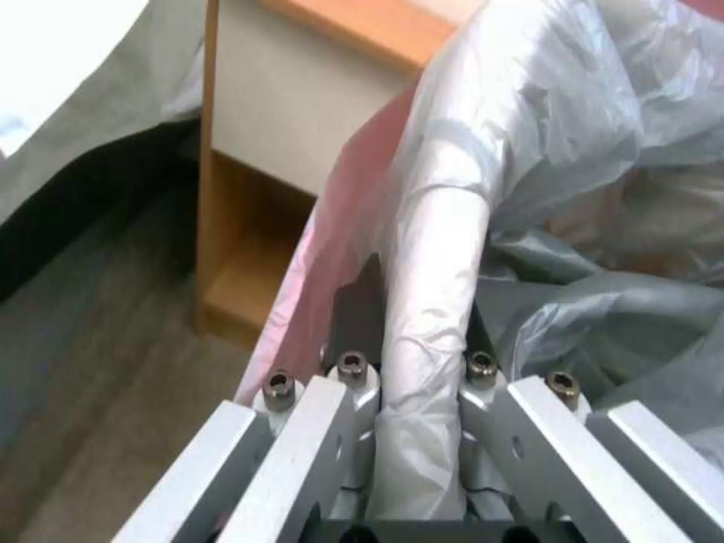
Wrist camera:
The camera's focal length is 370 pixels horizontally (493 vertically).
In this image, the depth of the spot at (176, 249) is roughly 71.5 centimeters.
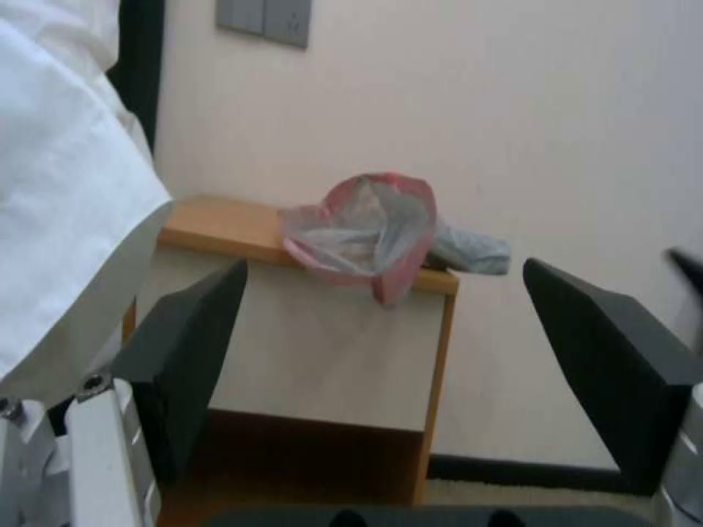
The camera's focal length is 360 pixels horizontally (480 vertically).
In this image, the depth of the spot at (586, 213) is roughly 81.5 centimeters.
